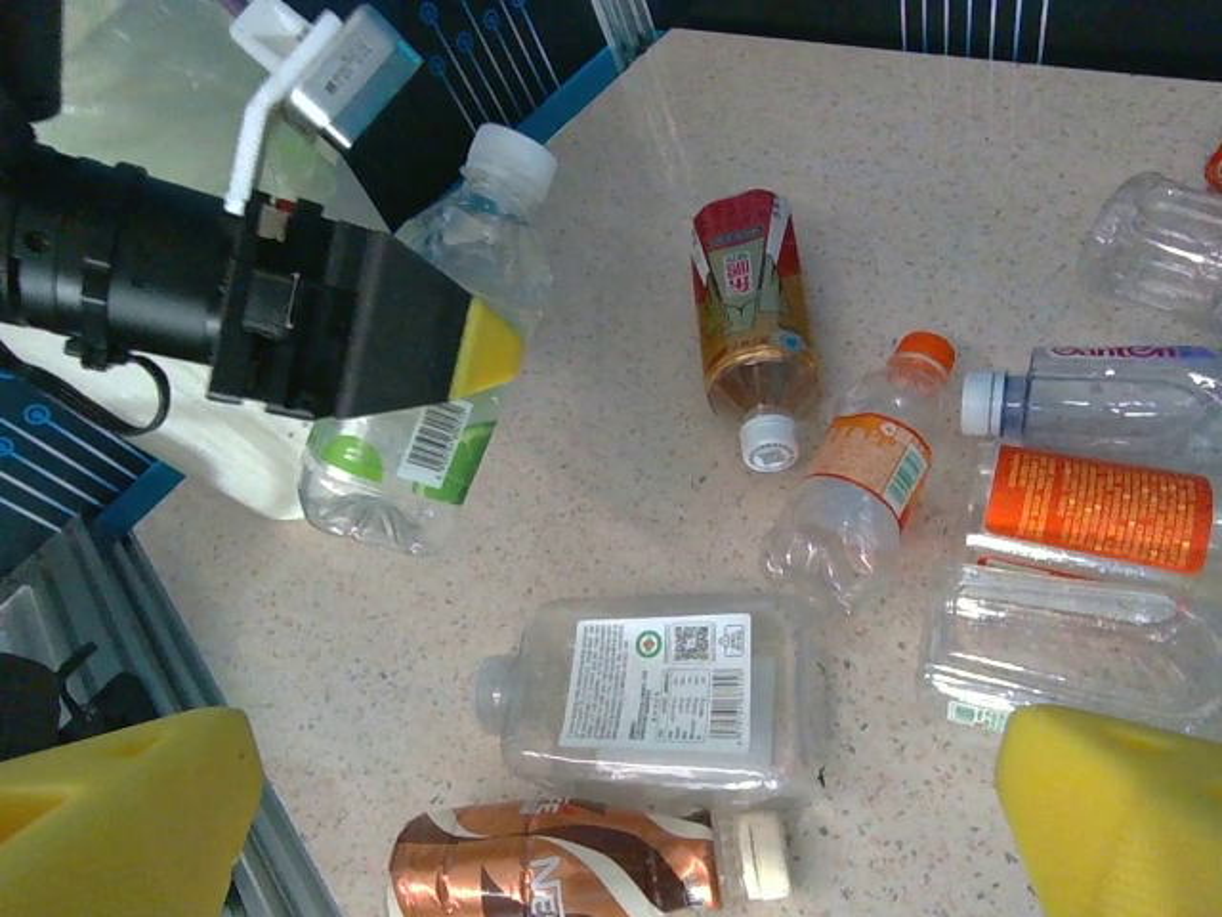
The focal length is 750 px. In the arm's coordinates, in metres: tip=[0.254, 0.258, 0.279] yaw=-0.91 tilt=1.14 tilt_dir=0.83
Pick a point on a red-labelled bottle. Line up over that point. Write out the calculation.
Red-labelled bottle: at (749, 308)
Where the gripper would land: below the picture
Offset right in the picture ≈ 0.006 m
Offset up in the picture ≈ 0.291 m
Picture right, in the arm's axes = (cos(yaw), sin(yaw)) = (cos(-0.91), sin(-0.91)) = (0.614, -0.790)
Picture up, in the arm's axes = (-sin(yaw), cos(yaw)) = (0.790, 0.614)
Move = offset right * picture right + offset up * picture up = 0.006 * (0.614, -0.790) + 0.291 * (0.790, 0.614) = (0.234, 0.174) m
New position = tip + move = (0.254, 0.258) + (0.234, 0.174) = (0.488, 0.432) m
Distance to move = sqrt(0.234^2 + 0.174^2) = 0.292 m
Already lined up (within 0.02 m)? 0.292 >= 0.02, so no
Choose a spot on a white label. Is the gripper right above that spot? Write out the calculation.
White label: at (659, 698)
Where the gripper would land: below the picture
Offset right in the picture ≈ -0.060 m
Offset up in the picture ≈ 0.087 m
Picture right, in the arm's axes = (cos(yaw), sin(yaw)) = (cos(-0.91), sin(-0.91)) = (0.614, -0.790)
Picture up, in the arm's axes = (-sin(yaw), cos(yaw)) = (0.790, 0.614)
Move = offset right * picture right + offset up * picture up = -0.060 * (0.614, -0.790) + 0.087 * (0.790, 0.614) = (0.032, 0.101) m
New position = tip + move = (0.254, 0.258) + (0.032, 0.101) = (0.286, 0.359) m
Distance to move = sqrt(0.032^2 + 0.101^2) = 0.106 m
Lined up (within 0.02 m)? 0.106 >= 0.02, so no
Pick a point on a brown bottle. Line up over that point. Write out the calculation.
Brown bottle: at (564, 862)
Where the gripper would land: below the picture
Offset right in the picture ≈ -0.100 m
Offset up in the picture ≈ 0.025 m
Picture right, in the arm's axes = (cos(yaw), sin(yaw)) = (cos(-0.91), sin(-0.91)) = (0.614, -0.790)
Picture up, in the arm's axes = (-sin(yaw), cos(yaw)) = (0.790, 0.614)
Move = offset right * picture right + offset up * picture up = -0.100 * (0.614, -0.790) + 0.025 * (0.790, 0.614) = (-0.042, 0.094) m
New position = tip + move = (0.254, 0.258) + (-0.042, 0.094) = (0.212, 0.352) m
Distance to move = sqrt((-0.042)^2 + 0.094^2) = 0.103 m
Already lined up (within 0.02 m)? 0.103 >= 0.02, so no
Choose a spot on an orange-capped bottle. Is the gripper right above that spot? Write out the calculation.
Orange-capped bottle: at (860, 480)
Where the gripper would land: below the picture
Offset right in the picture ≈ 0.041 m
Offset up in the picture ≈ 0.171 m
Picture right, in the arm's axes = (cos(yaw), sin(yaw)) = (cos(-0.91), sin(-0.91)) = (0.614, -0.790)
Picture up, in the arm's axes = (-sin(yaw), cos(yaw)) = (0.790, 0.614)
Move = offset right * picture right + offset up * picture up = 0.041 * (0.614, -0.790) + 0.171 * (0.790, 0.614) = (0.160, 0.073) m
New position = tip + move = (0.254, 0.258) + (0.160, 0.073) = (0.414, 0.331) m
Distance to move = sqrt(0.160^2 + 0.073^2) = 0.176 m
Lined up (within 0.02 m)? 0.176 >= 0.02, so no
